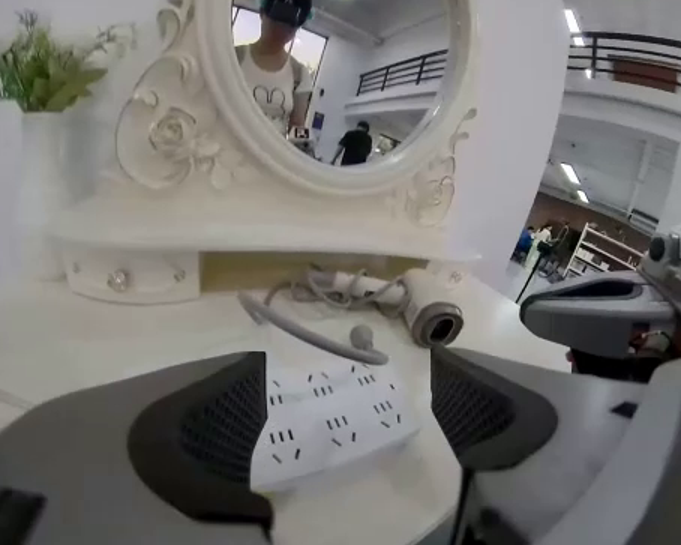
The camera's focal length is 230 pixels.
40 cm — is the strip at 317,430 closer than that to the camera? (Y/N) Y
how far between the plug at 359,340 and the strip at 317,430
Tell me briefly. 13.9 cm or so.
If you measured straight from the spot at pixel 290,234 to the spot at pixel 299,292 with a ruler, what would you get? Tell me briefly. Approximately 9.3 cm.
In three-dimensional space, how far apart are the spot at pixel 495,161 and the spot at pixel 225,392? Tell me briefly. Close to 77.7 cm.
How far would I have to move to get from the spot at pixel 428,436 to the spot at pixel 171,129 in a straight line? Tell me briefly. Around 46.0 cm.
